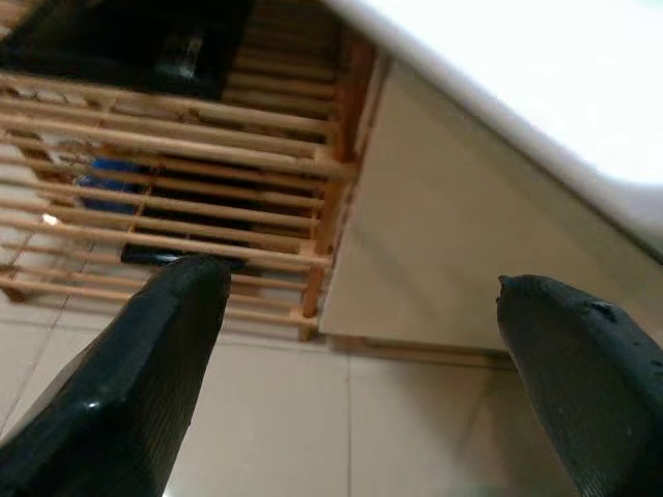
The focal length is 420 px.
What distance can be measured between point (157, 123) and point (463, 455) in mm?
792

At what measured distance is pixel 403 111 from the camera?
0.377m

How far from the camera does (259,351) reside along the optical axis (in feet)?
2.761

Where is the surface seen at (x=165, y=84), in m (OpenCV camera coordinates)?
(-0.194, -0.187, 0.486)

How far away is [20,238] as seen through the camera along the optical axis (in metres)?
0.854

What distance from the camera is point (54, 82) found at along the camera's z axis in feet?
1.611

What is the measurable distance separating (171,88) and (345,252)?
0.993 ft

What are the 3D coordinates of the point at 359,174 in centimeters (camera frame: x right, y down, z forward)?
(3.1, -7.7, 45.9)

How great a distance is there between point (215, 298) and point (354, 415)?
0.783m

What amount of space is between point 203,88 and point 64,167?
1.364 ft

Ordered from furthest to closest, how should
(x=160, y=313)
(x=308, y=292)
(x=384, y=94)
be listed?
(x=308, y=292), (x=384, y=94), (x=160, y=313)

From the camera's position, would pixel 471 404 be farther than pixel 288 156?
Yes

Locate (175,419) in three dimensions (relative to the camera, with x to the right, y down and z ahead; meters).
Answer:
(-0.027, 0.030, 0.072)

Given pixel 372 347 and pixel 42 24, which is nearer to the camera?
pixel 42 24

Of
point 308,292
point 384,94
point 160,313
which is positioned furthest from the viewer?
point 308,292

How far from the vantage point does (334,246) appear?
2.027ft

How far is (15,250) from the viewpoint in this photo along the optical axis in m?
0.820

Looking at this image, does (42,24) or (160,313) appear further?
(42,24)

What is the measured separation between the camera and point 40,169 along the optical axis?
2.428 feet

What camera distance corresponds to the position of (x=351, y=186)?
491 mm

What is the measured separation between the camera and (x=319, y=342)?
0.870m

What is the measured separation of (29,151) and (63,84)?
29.7cm

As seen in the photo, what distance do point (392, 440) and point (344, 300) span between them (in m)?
0.300
